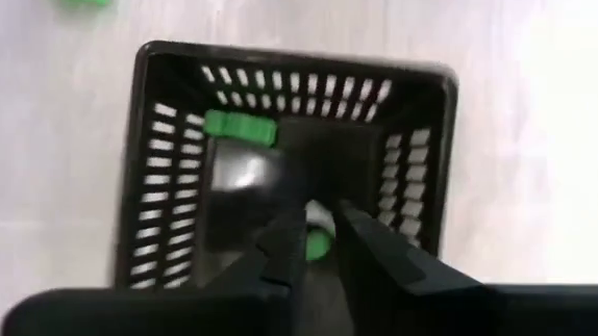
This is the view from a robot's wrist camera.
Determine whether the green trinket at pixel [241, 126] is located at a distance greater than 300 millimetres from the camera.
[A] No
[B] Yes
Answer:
A
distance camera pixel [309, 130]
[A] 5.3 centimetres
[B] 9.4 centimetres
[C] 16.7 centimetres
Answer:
C
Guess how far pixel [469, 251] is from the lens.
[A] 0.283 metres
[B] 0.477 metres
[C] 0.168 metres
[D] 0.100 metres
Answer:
C
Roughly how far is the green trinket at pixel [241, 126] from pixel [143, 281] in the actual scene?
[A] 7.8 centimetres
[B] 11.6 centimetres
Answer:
A
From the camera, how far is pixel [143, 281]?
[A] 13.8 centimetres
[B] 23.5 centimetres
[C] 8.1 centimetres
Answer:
A
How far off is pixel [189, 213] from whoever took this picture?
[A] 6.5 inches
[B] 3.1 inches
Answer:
A
